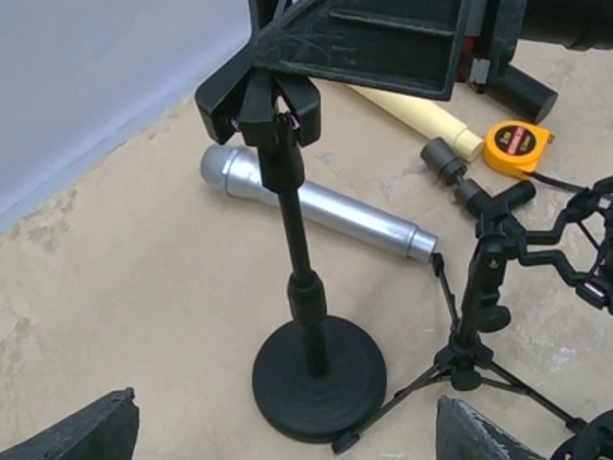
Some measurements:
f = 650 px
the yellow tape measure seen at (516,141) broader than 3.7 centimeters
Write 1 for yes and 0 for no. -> 1
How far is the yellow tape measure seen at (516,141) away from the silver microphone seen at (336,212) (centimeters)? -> 19.5 centimeters
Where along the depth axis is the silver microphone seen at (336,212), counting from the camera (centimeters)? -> 58.3 centimeters
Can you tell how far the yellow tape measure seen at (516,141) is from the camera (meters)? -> 0.624 meters
